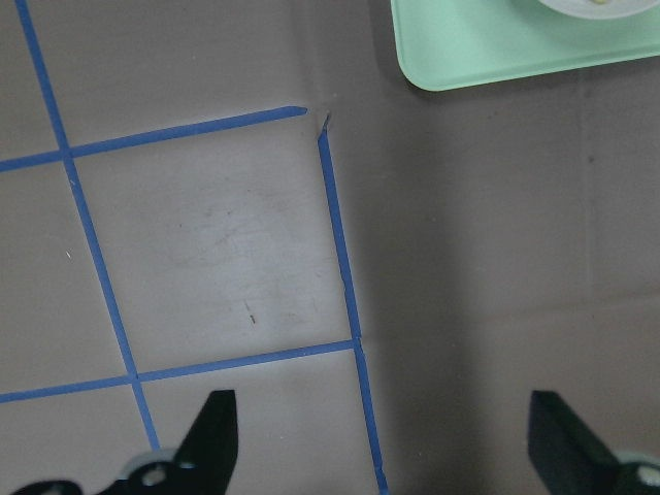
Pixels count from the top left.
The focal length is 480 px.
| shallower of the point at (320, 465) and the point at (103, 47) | point at (103, 47) |
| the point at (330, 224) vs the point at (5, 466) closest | point at (330, 224) |
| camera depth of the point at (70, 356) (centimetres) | 50.9 |
